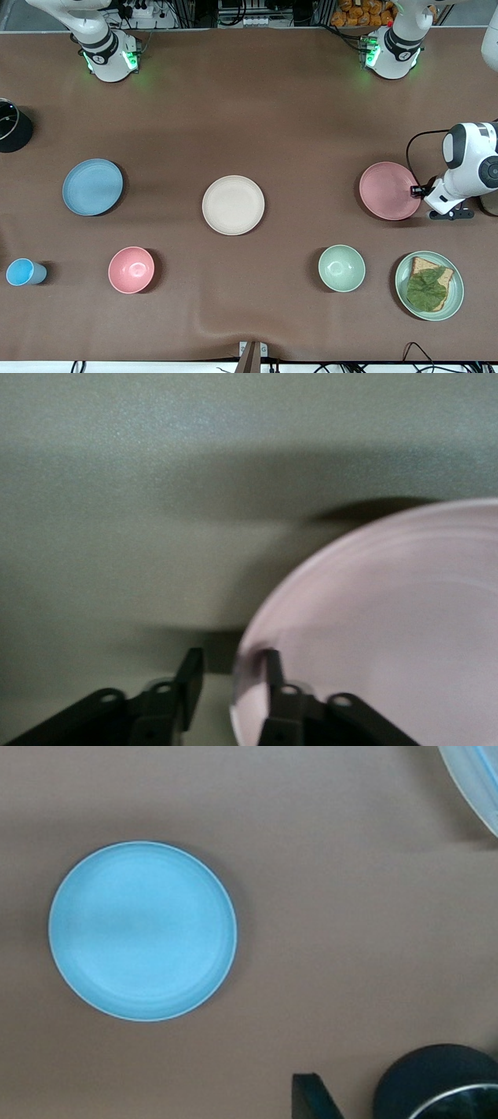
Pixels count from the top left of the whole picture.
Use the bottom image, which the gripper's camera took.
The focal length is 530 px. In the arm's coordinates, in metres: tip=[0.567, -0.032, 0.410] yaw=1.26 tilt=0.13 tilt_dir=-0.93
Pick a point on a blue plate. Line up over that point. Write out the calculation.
Blue plate: at (140, 929)
Where the gripper would land: (187, 861)
Gap right in the picture ≈ -0.051 m
Gap up in the picture ≈ -0.077 m
Picture right, in the arm's axes = (cos(yaw), sin(yaw)) = (cos(1.26), sin(1.26)) = (0.306, 0.952)
Picture up, in the arm's axes = (-sin(yaw), cos(yaw)) = (-0.952, 0.306)
Move = gap right × picture right + gap up × picture up = -0.051 × (0.306, 0.952) + (-0.077) × (-0.952, 0.306) = (0.058, -0.072) m
Goal = tip + move = (0.567, -0.032) + (0.058, -0.072) = (0.625, -0.104) m
Length of the move = √(0.058² + (-0.072)²) = 0.092 m
Already lined up (within 0.02 m)? 0.092 ≥ 0.02, so no
